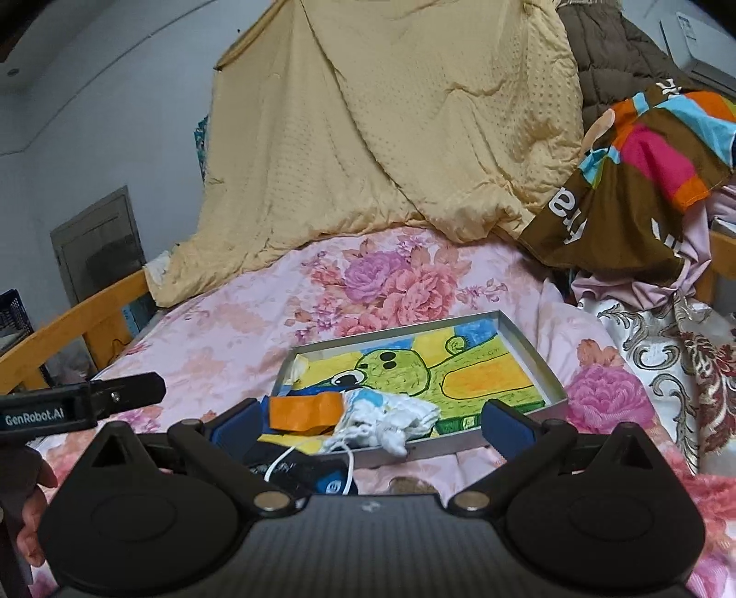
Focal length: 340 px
the tray seen at (529, 350) camera range: 42.0 cm
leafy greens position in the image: no leafy greens visible
